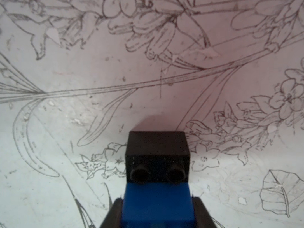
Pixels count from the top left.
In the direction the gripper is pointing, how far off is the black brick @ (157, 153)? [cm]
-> 0.9 cm
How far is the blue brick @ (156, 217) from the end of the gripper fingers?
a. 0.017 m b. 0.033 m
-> a.
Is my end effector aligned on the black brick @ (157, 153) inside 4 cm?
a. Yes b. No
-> a.
